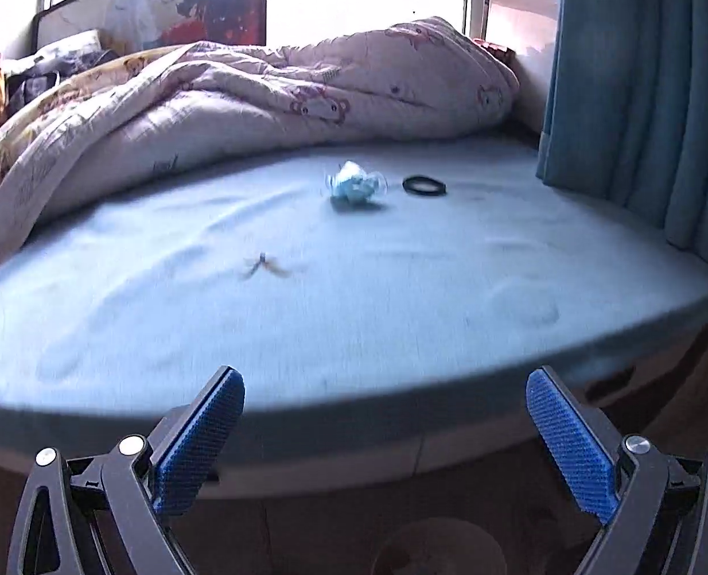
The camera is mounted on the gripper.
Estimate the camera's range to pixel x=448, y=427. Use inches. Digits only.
8.0
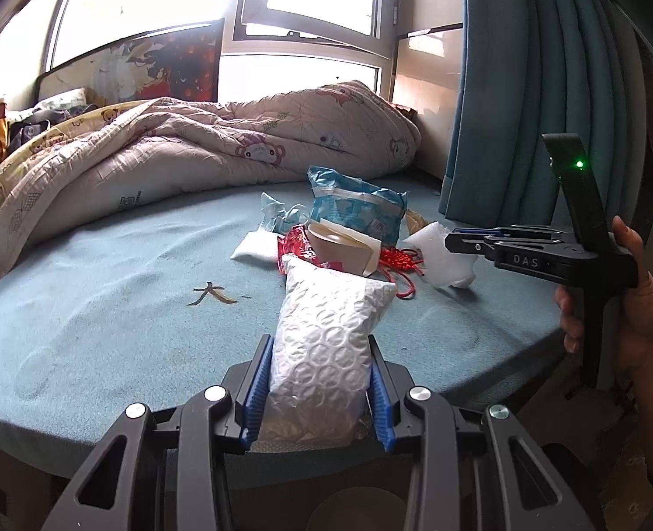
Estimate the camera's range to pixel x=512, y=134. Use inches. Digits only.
13.9
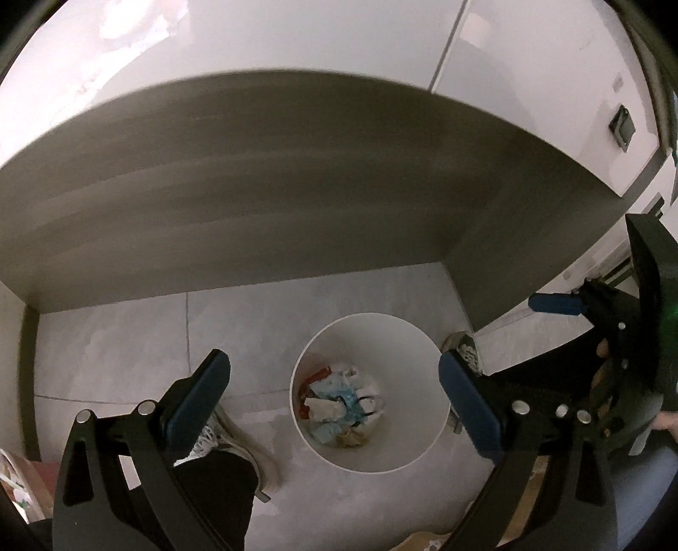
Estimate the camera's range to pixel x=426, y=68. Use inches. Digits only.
3.0
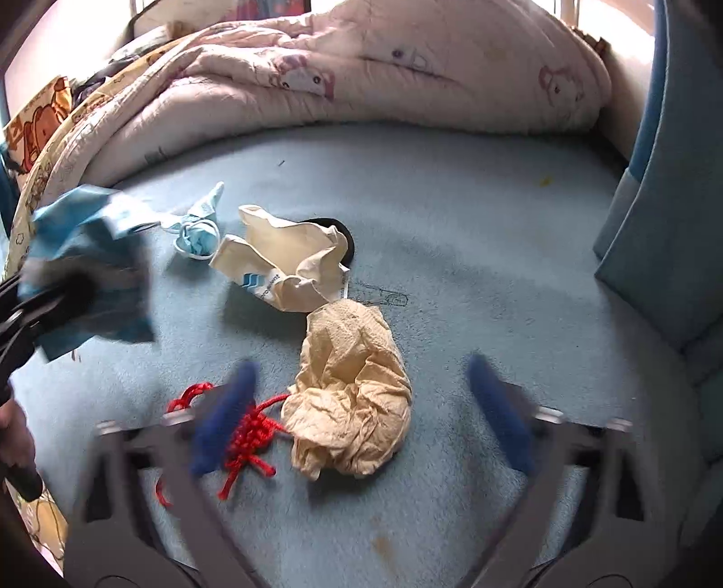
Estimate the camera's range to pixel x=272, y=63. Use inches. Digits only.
11.8
